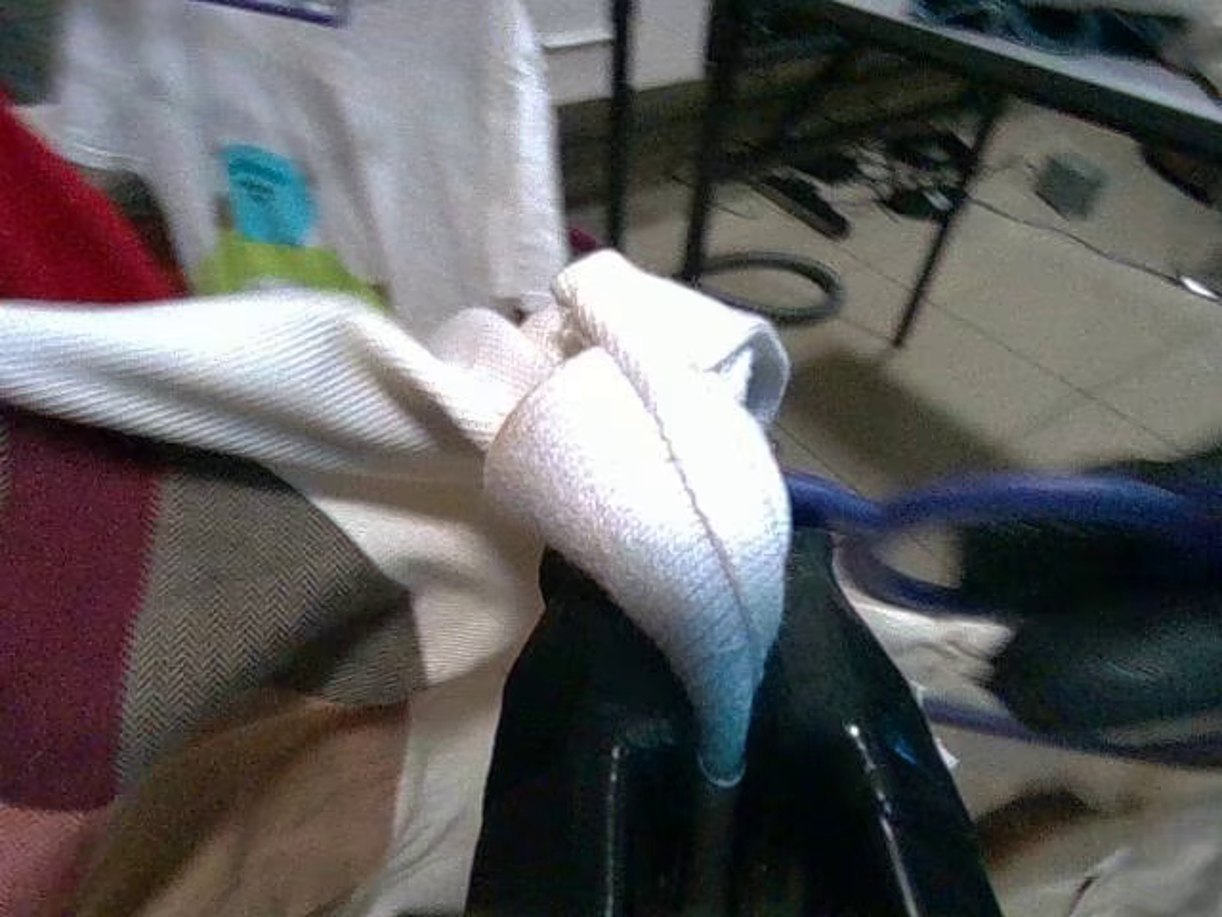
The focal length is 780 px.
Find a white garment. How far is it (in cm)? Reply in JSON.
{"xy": [405, 115], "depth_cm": 56.2}
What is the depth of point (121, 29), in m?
0.532
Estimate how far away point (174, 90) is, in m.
0.563
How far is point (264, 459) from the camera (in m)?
0.091
